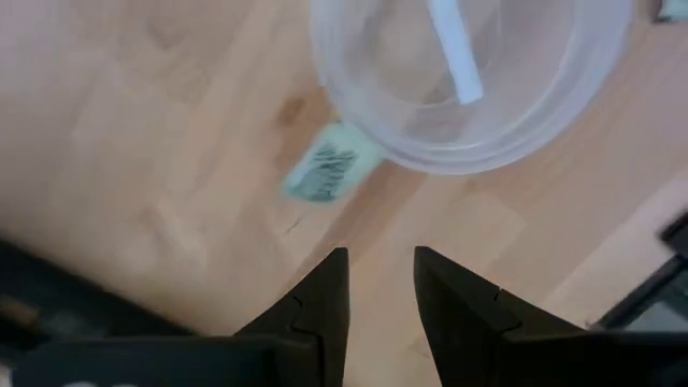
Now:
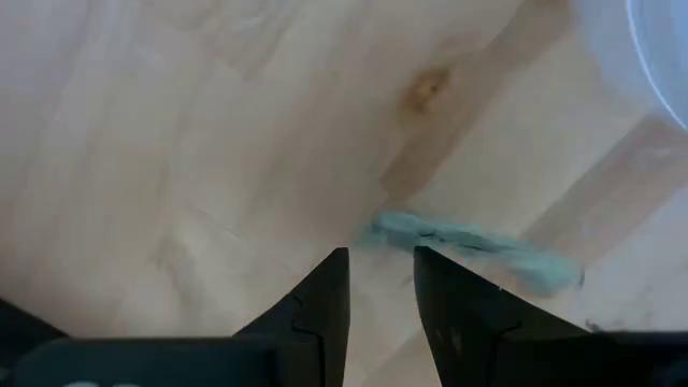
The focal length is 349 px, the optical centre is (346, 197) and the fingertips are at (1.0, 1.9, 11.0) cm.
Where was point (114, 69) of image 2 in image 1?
[112, 104]
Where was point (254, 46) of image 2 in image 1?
[194, 89]
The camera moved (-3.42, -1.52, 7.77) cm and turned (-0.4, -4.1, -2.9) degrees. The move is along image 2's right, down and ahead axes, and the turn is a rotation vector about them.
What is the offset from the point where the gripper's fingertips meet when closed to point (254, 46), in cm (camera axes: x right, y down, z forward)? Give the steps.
Same point in image 1: (194, 89)
Lens distortion: small
Without the rotation = (194, 89) rotated by (0.4, 4.1, 2.9) degrees = (228, 83)
Parallax in y = 83 − 46 = 37 px
Pixels from centre = 83 − 197 = -114 px
Depth = (focal length × move down − pixels from centre × move ahead) ÷ parallax = (349 × (-1.52) − (-114) × 7.77) ÷ 37 = (-530.48 − (-885.78)) ÷ 37 = 355.3 ÷ 37 = 9.6 cm
Right of the camera = (x − centre x) × depth ÷ focal length = (254 − 346) × 9.6 ÷ 349 = -2.5 cm
Down from the camera = (y − centre y) × depth ÷ focal length = (46 − 197) × 9.6 ÷ 349 = -4.2 cm
Offset = (right, down, depth) − fingertips = (-2.5, -4.2, 9.6) − (1.0, 1.9, 11.0) = (-3.5, -6.1, -1.4) cm
Between the fingers? no
